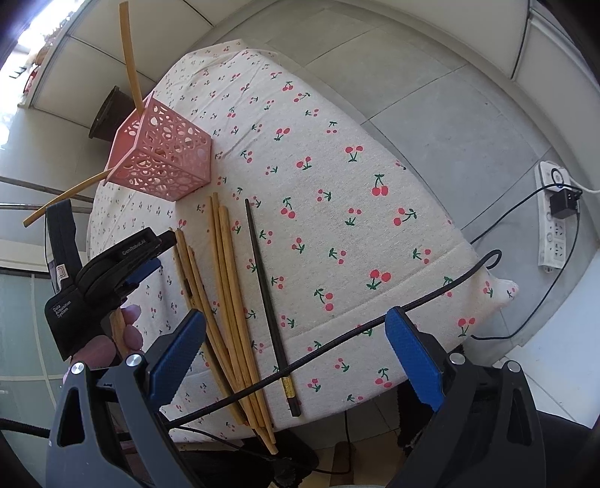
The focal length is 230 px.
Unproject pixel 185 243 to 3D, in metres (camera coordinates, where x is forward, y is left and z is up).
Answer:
(0.236, 0.123, 0.006)

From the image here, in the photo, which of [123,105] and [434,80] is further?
[123,105]

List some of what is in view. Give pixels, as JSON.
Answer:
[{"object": "dark pot", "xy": [109, 112]}, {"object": "black cable", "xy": [352, 334]}, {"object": "white power strip", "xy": [545, 228]}]

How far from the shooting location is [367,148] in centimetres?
16.3

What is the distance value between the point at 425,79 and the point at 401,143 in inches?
8.34

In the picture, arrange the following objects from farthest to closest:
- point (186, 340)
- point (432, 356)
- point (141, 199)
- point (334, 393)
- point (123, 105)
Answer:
point (123, 105) > point (141, 199) > point (334, 393) > point (186, 340) > point (432, 356)

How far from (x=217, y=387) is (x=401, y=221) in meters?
0.23

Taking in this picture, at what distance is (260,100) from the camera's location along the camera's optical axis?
21.7 centimetres

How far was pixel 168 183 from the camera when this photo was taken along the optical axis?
210 mm

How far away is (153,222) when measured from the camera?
0.28 meters

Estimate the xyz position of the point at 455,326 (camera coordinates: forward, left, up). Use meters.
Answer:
(0.125, -0.109, -0.054)

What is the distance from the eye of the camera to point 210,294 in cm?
21.5

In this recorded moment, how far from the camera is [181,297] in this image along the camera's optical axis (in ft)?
0.77

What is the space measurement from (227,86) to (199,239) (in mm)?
211

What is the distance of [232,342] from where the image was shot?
0.626 feet

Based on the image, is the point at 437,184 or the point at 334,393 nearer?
the point at 334,393

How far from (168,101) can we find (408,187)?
0.41m

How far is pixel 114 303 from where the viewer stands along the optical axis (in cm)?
13.0
